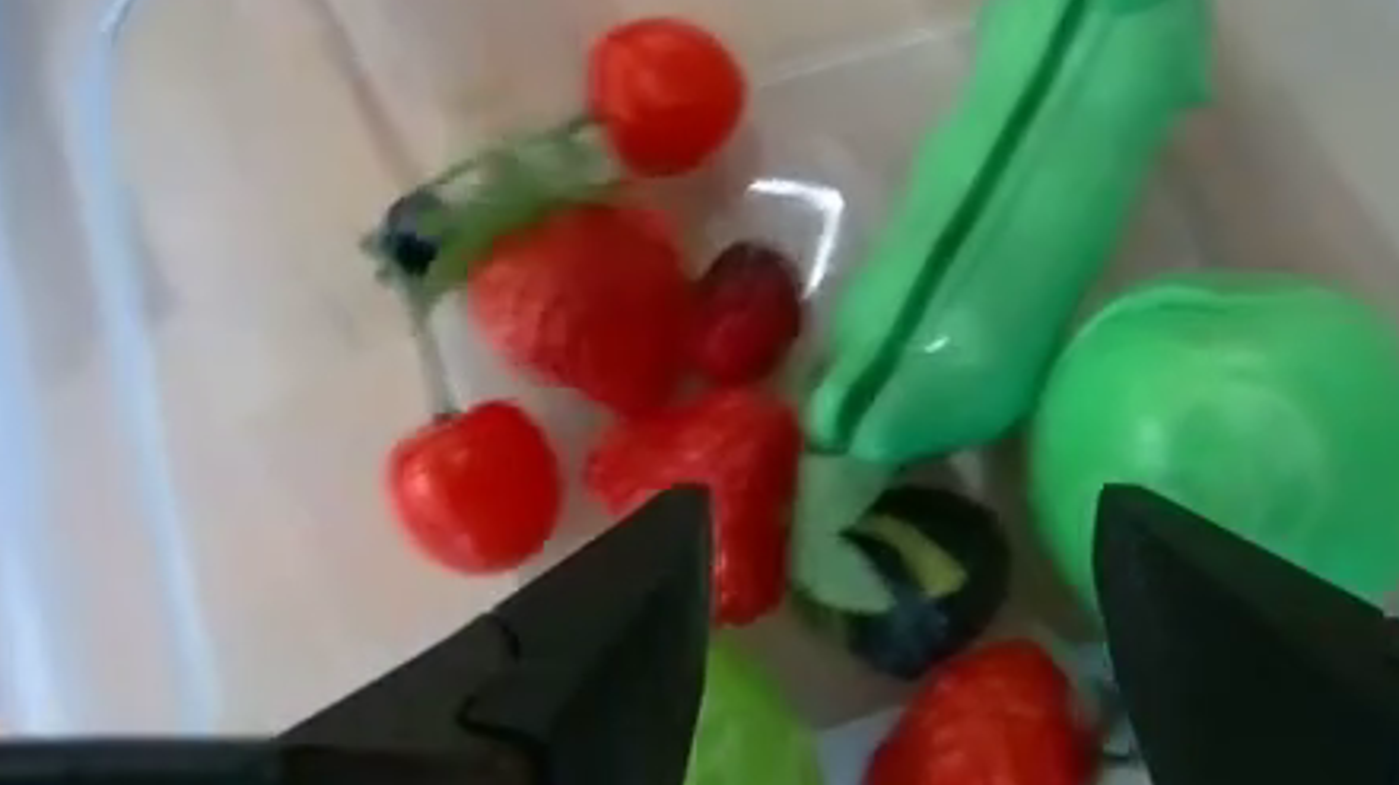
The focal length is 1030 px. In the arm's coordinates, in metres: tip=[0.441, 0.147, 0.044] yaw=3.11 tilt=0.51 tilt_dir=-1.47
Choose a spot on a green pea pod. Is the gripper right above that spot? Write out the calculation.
Green pea pod: at (999, 195)
Going straight down, the gripper lands at: (924, 536)
Offset right in the image: about 0.011 m
Offset up in the image: about 0.044 m
Image right, in the arm's axes = (cos(yaw), sin(yaw)) = (cos(3.11), sin(3.11)) = (-1.000, 0.032)
Image up, in the arm's axes = (-sin(yaw), cos(yaw)) = (-0.032, -1.000)
Move = offset right * image right + offset up * image up = 0.011 * (-1.000, 0.032) + 0.044 * (-0.032, -1.000) = (-0.012, -0.044) m
New position = tip + move = (0.441, 0.147) + (-0.012, -0.044) = (0.429, 0.103) m
Length of the move = sqrt((-0.012)^2 + (-0.044)^2) = 0.046 m
Lined up (within 0.02 m)? 0.046 >= 0.02, so no
